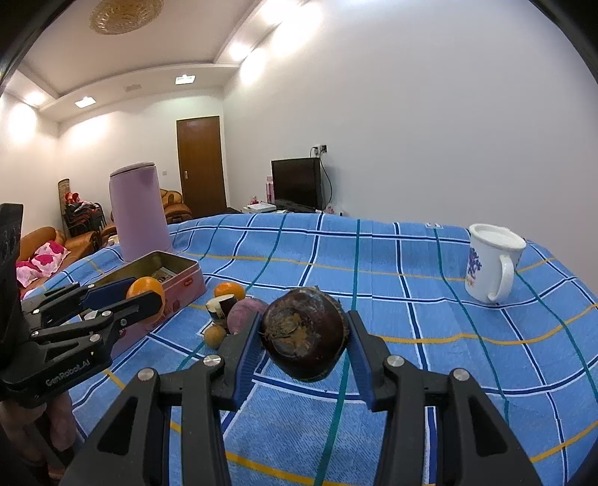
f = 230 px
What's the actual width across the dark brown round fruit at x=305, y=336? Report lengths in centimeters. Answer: Just about 4.2 cm.
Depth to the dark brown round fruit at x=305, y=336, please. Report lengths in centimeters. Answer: Maybe 9.6 cm.
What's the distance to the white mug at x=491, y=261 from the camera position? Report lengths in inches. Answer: Roughly 9.1 in.
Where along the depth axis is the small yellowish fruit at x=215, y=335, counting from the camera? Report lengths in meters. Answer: It's roughly 0.218 m from the lens.
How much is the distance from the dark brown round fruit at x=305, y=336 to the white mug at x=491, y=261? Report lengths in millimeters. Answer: Around 288 mm, point to point.
